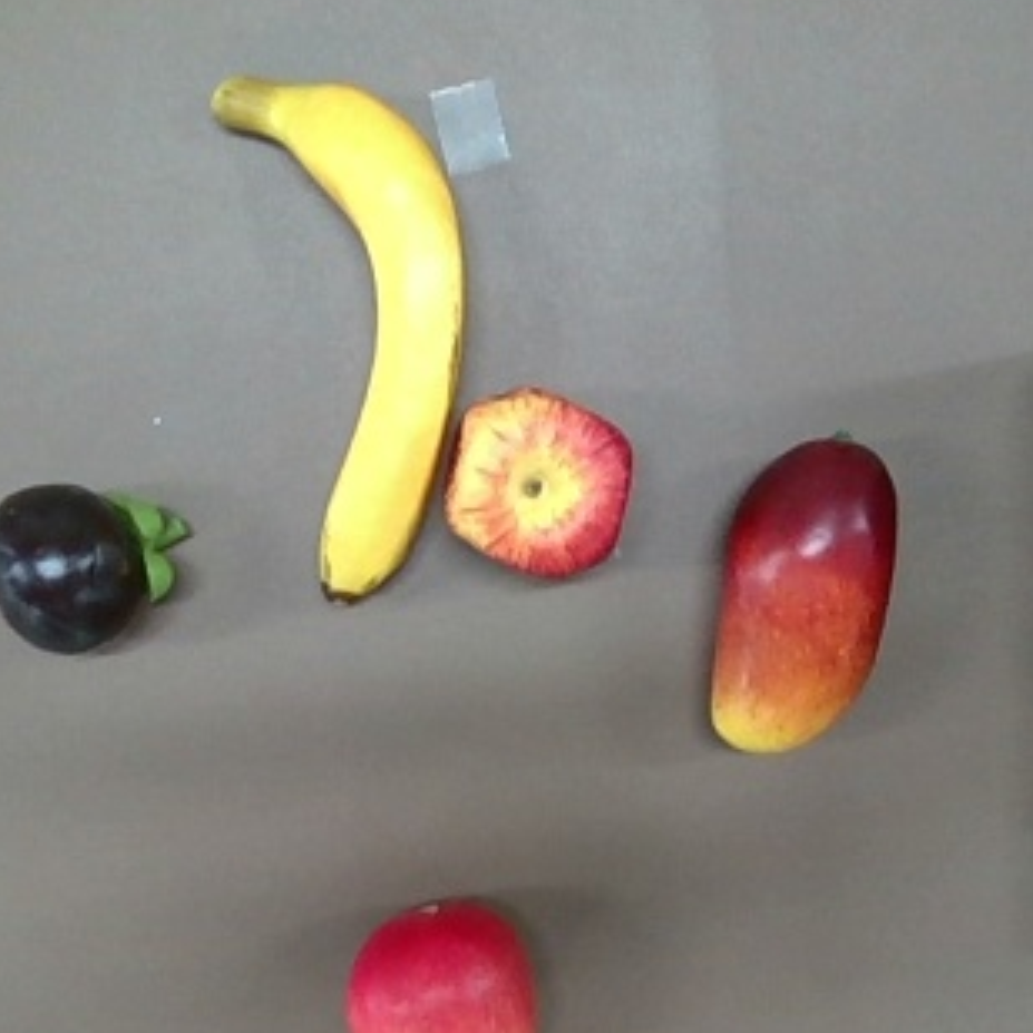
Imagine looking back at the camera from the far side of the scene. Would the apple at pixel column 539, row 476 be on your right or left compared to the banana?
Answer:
left
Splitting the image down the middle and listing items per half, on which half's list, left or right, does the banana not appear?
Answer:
right
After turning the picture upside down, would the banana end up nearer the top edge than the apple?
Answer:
no
